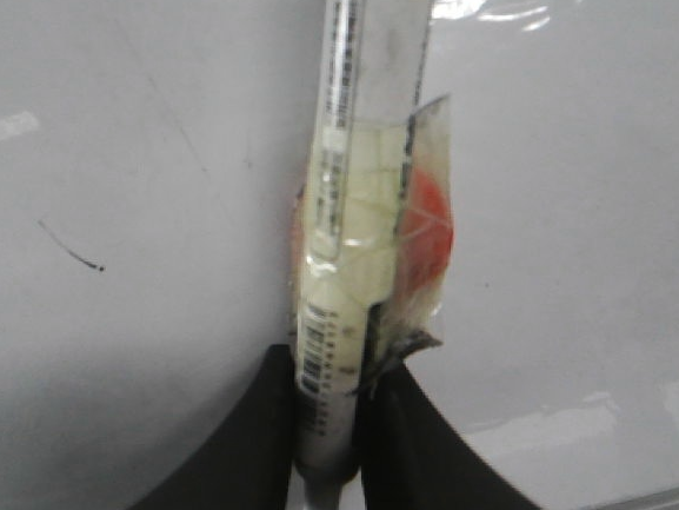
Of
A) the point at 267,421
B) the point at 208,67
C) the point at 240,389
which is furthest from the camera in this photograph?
the point at 240,389

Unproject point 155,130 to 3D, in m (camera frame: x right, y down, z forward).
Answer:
(-0.035, -0.024, 0.110)

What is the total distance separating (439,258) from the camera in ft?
0.331

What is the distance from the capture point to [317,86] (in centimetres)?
10.8

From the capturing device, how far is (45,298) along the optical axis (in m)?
0.118

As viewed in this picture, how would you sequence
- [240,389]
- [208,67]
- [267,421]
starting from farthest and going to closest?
[240,389], [208,67], [267,421]

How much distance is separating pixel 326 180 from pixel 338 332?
24 mm

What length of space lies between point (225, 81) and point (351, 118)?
0.131ft

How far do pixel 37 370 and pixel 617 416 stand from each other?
0.132 metres

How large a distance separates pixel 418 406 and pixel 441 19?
2.77 inches

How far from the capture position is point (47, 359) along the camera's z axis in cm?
12.3

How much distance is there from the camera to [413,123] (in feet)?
0.266

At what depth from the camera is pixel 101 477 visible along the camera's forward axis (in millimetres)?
132

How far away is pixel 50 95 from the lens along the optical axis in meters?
0.106

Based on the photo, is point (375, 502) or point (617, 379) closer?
point (375, 502)

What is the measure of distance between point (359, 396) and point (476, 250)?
0.139 ft

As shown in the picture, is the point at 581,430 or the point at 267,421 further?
the point at 581,430

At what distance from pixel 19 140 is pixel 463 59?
86 millimetres

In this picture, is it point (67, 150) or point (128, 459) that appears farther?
point (128, 459)

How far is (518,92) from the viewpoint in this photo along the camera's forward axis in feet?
0.374

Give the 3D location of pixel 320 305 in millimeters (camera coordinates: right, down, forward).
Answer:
(-3, 8, 89)

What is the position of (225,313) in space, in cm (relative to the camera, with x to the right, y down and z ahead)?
(-2.4, 1.2, 12.3)

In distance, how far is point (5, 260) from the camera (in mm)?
115
